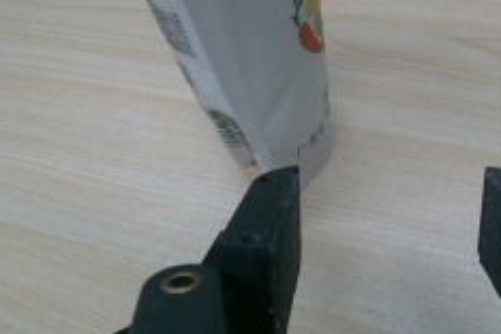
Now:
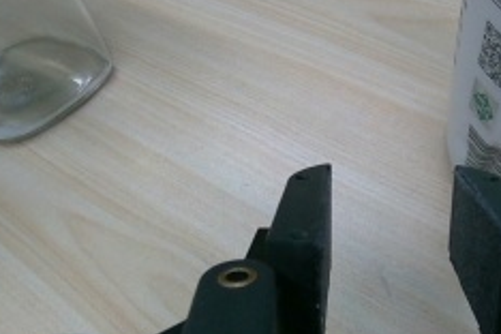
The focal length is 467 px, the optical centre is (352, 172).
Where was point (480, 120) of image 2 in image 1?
[192, 88]
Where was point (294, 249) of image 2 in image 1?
on the gripper
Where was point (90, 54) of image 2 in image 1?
out of view
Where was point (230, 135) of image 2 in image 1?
[17, 169]
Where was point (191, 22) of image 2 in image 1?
out of view
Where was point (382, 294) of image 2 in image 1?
hidden
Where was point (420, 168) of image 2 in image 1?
[207, 154]
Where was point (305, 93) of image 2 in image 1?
[96, 110]
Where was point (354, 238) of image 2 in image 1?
[139, 236]
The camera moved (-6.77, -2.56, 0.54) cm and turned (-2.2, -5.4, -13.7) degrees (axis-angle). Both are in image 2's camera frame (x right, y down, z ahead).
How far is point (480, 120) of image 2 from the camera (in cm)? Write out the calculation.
Match in image 1: (192, 88)
Lens distortion: small
Without the rotation = (192, 88) rotated by (2.2, 5.4, 13.7) degrees = (264, 42)
Disparity in x = 264 - 480 = -216 px
Pixels from centre = 264 - 352 = -88 px
Depth = (focal length × move right - pixels from centre × move ahead) / disparity = (467 × (-6.77) - (-88) × 0.54) / (-216) = (-3161.59 - (-47.52)) / (-216) = -3114.07 / (-216) = 14.4 cm
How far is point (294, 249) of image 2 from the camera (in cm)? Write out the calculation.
Match in image 1: it moves with the camera, so can't triangulate
Depth ≈ 7.4 cm
